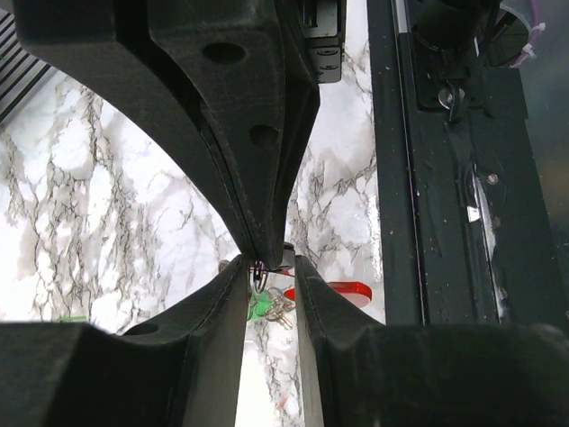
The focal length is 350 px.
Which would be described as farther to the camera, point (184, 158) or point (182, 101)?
point (184, 158)

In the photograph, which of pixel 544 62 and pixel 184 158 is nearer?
pixel 184 158

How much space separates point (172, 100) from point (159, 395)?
0.203 feet

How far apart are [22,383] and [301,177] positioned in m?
0.341

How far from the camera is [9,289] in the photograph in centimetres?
34.0

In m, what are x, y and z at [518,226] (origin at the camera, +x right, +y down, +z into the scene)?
(0.224, 0.012, 0.333)

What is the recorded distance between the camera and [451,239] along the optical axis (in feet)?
1.105

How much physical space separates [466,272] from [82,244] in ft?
1.230

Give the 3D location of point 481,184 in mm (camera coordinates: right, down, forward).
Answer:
(197, -29, 349)

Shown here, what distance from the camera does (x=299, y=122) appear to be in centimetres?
13.1

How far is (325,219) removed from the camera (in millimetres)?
348

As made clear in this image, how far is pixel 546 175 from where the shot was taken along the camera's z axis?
350 millimetres

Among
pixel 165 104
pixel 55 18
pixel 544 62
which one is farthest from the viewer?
pixel 544 62

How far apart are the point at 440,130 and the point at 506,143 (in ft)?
0.220

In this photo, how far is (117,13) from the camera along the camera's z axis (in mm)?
62

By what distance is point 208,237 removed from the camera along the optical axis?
1.142 ft

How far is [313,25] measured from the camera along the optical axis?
0.102 meters

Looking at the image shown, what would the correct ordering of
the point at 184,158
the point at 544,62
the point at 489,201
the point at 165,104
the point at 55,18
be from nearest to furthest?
the point at 55,18
the point at 165,104
the point at 184,158
the point at 489,201
the point at 544,62

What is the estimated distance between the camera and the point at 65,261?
347mm

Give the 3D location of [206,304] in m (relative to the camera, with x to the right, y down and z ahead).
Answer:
(-0.020, 0.024, 0.091)

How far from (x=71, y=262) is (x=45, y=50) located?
1.103ft

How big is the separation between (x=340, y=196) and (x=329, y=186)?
0.015 m

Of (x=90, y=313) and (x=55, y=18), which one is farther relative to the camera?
(x=90, y=313)
